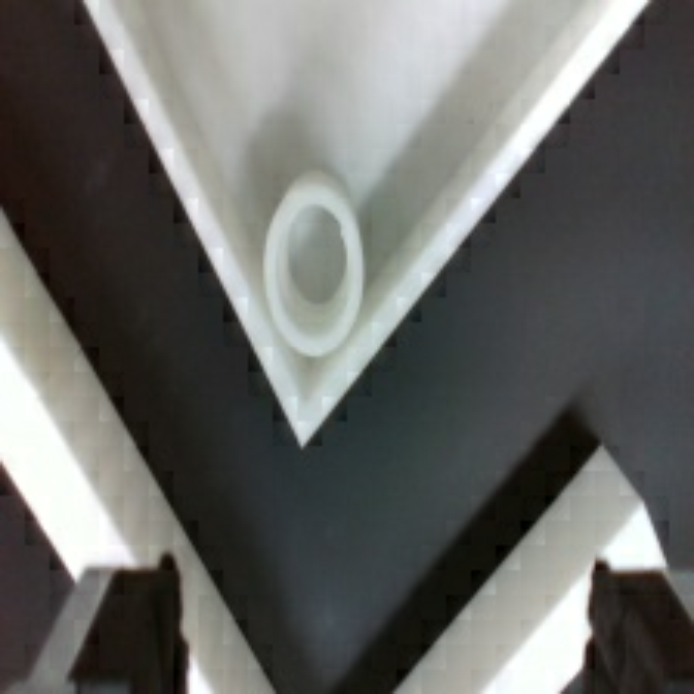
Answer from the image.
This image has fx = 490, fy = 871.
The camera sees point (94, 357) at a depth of 19.1 cm.
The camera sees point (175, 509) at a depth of 20.2 cm.
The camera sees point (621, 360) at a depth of 20.1 cm.
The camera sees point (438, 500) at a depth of 20.7 cm.
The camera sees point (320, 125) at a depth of 17.9 cm.
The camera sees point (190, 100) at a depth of 17.5 cm.
